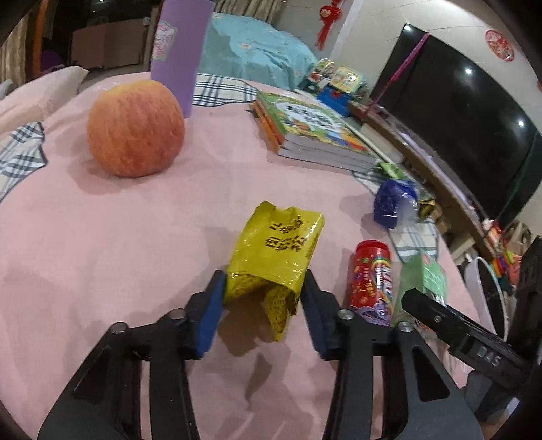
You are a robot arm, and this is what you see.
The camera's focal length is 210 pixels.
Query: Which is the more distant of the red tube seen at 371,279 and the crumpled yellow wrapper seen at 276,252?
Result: The red tube
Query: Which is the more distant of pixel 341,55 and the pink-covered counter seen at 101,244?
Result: Pixel 341,55
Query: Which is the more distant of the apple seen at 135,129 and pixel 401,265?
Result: Pixel 401,265
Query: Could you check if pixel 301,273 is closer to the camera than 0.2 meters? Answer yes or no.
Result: Yes
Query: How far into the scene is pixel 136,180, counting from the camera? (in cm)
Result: 15.0 centimeters
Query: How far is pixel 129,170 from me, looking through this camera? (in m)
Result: 0.140 meters
